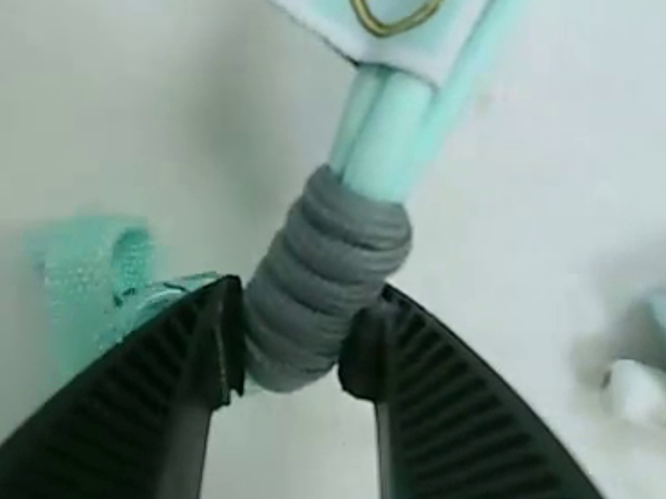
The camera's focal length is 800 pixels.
[INFO] camera range to the grey ribbed wrap: 12cm
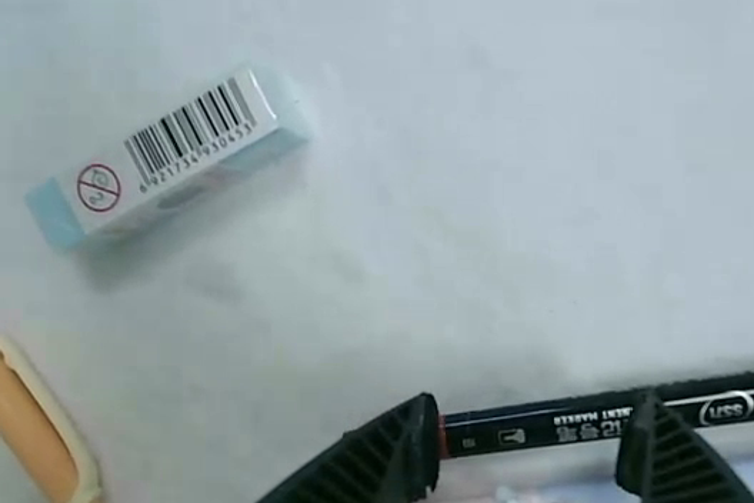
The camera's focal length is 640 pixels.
[INFO] camera range to the barcode label: 13cm
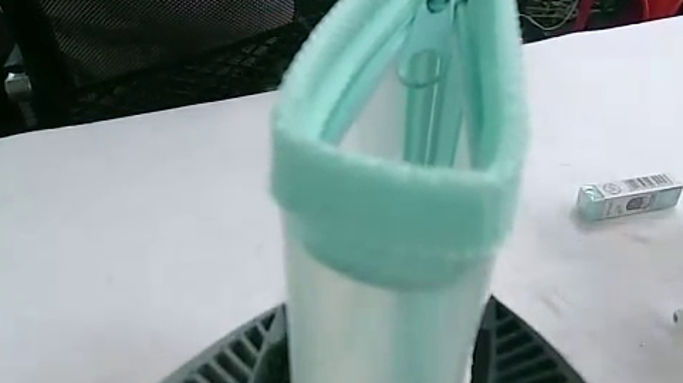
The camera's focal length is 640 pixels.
[INFO] camera range to the small box at pixel 649,193: 37cm
